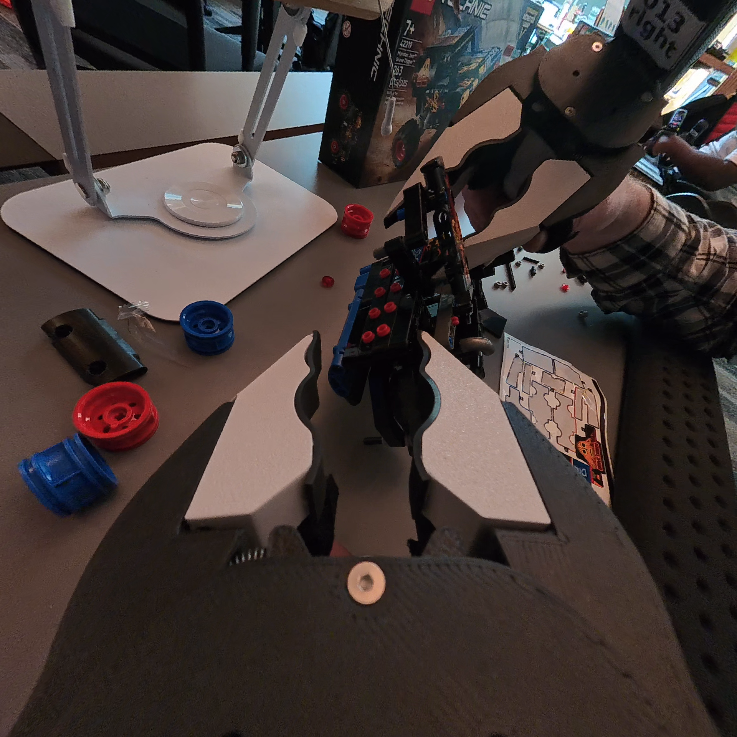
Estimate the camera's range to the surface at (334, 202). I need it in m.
0.352
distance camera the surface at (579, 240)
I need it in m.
0.292
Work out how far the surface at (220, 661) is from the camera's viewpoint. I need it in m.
0.041
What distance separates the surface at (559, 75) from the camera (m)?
0.173
